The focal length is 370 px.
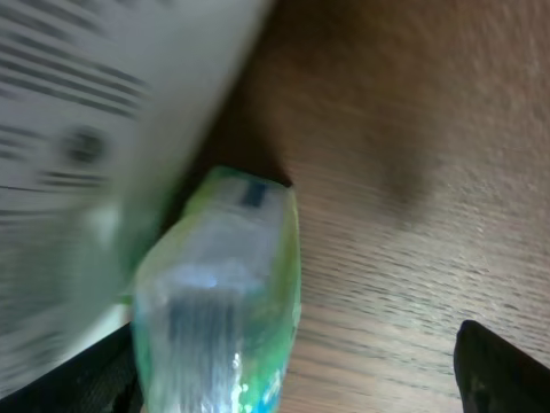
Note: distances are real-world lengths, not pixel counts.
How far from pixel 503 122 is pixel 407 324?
7.5 centimetres

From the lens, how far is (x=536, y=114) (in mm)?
96

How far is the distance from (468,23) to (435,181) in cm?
4.3

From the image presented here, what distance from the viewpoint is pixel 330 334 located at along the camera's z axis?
0.137m

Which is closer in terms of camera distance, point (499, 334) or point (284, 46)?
point (284, 46)

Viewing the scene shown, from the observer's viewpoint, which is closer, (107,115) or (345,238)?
(107,115)

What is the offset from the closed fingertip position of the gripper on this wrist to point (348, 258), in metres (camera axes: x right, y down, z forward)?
(0.019, -0.017, 0.028)

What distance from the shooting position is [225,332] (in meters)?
0.070

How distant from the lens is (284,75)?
0.326 ft

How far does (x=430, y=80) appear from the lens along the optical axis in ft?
0.314

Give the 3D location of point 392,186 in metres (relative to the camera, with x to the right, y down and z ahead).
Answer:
(0.035, -0.006, 0.110)

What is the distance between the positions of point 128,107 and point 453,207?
0.093m

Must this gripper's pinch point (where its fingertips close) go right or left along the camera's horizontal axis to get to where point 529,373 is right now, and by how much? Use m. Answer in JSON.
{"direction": "right", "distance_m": 0.040}

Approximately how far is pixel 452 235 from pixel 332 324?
2.08 inches

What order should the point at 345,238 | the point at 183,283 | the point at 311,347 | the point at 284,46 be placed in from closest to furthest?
the point at 183,283 → the point at 284,46 → the point at 345,238 → the point at 311,347

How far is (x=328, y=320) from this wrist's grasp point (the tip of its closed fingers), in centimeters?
4.3

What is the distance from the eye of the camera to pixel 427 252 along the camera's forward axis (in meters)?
0.118

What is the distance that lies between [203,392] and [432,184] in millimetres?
82

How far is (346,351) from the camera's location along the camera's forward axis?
0.140 metres

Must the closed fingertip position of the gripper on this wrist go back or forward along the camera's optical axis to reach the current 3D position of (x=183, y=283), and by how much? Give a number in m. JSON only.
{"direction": "back", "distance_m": 0.025}

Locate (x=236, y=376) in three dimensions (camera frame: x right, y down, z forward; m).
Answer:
(-0.007, 0.033, 0.072)

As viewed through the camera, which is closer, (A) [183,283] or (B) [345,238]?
(A) [183,283]

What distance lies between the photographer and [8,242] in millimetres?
71

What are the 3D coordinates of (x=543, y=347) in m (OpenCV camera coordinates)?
(0.099, 0.052, 0.129)

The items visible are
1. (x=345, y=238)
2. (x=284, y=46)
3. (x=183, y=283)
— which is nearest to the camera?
(x=183, y=283)

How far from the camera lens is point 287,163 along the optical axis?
0.110 m
